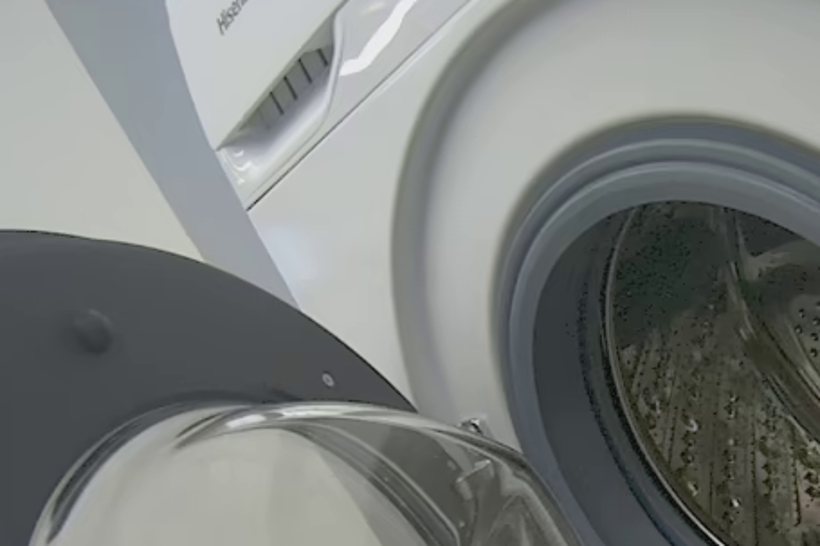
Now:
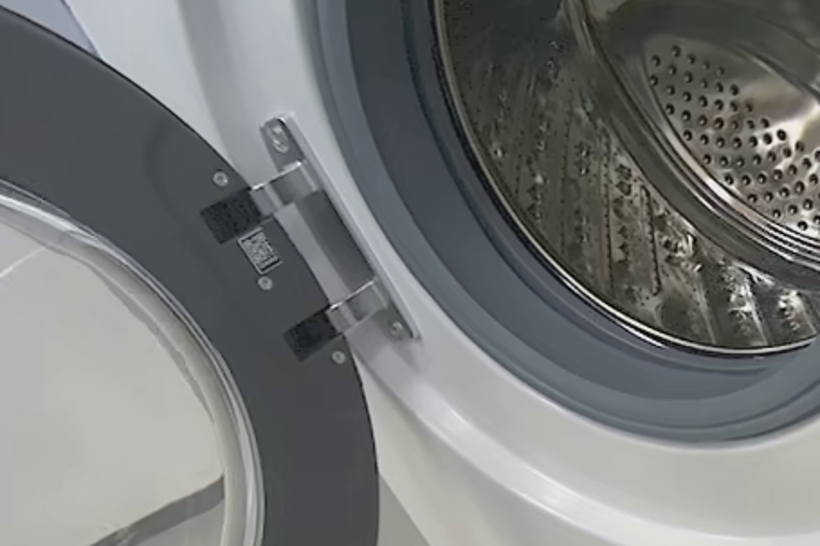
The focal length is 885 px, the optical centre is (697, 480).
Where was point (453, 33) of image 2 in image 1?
[618, 335]
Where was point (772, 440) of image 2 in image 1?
out of view
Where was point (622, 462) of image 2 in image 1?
out of view
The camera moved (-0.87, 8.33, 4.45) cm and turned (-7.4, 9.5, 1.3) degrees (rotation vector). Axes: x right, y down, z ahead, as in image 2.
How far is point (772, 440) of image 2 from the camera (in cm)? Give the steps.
Same point in image 1: out of view, so can't triangulate
Estimated depth ≈ 45.8 cm
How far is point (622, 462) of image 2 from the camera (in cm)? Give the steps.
Same point in image 1: out of view, so can't triangulate
Estimated depth ≈ 51.7 cm
